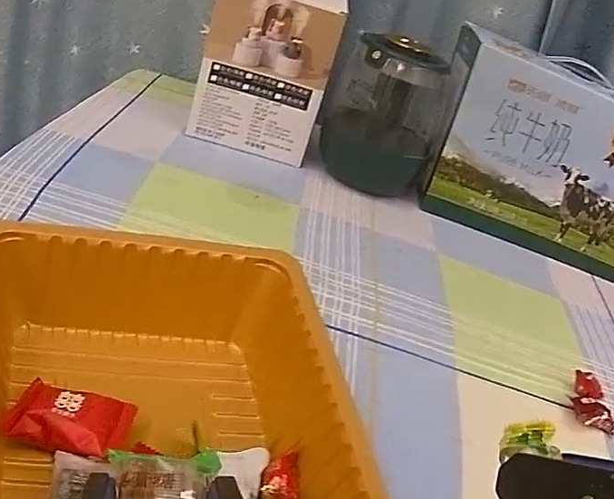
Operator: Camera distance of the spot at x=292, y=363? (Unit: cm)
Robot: Looks like 41 cm.
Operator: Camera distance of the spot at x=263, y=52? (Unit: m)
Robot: That's 0.69 m.
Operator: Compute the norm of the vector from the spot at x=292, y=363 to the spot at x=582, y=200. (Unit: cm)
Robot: Around 48 cm.
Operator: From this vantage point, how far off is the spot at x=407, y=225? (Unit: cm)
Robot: Looks like 72 cm.
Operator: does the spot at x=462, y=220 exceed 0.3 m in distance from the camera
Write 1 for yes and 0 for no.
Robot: 1
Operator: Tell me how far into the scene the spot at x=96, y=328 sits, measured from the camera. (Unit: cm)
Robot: About 43 cm from the camera.
